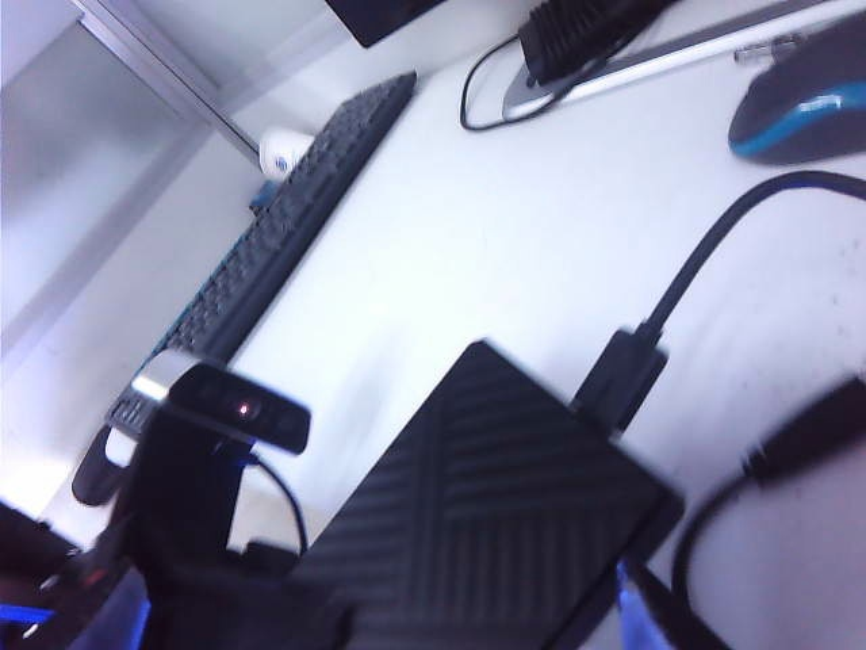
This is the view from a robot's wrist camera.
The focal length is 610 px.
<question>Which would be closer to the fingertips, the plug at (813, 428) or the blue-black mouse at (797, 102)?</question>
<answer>Should be the plug.</answer>
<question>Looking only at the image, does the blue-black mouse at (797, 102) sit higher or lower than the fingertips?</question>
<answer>The blue-black mouse at (797, 102) is higher in the image.</answer>
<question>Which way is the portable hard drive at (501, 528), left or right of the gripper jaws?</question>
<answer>Pretty sure it's right.</answer>
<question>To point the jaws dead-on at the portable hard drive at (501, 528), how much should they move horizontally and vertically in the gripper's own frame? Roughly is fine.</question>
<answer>The gripper should go 1 inch right and 2 inches down.</answer>
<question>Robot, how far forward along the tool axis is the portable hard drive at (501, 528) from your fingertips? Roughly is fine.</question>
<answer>Looks like 2 inches.</answer>
